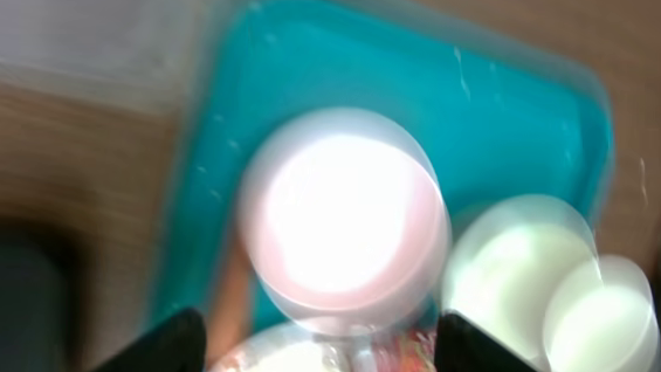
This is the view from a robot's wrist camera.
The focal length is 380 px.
Question: At what distance from the camera does the point at (249, 128) appear? Roughly is fine.
Answer: 250 mm

Question: At what distance from the camera does the point at (169, 119) appear? Roughly is fine.
Answer: 241 mm

Question: At what distance from the camera does the point at (220, 190) appear? Roughly is fine.
Answer: 251 mm

Question: At what distance from the camera does the point at (268, 149) appear? Roughly is fine.
Answer: 253 mm

Question: At what distance from the camera does the point at (149, 169) appear? Roughly is fine.
Answer: 243 mm

Question: At what distance from the camera does the point at (465, 349) appear? Roughly is fine.
Answer: 77 mm

